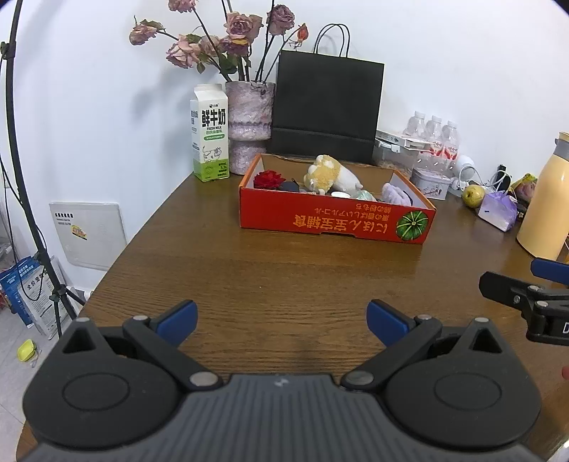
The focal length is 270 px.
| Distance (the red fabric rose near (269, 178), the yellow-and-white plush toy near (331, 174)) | 138mm |
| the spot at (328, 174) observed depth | 528mm |
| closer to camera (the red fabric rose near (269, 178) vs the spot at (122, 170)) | the red fabric rose near (269, 178) |
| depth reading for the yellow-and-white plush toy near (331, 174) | 532mm |
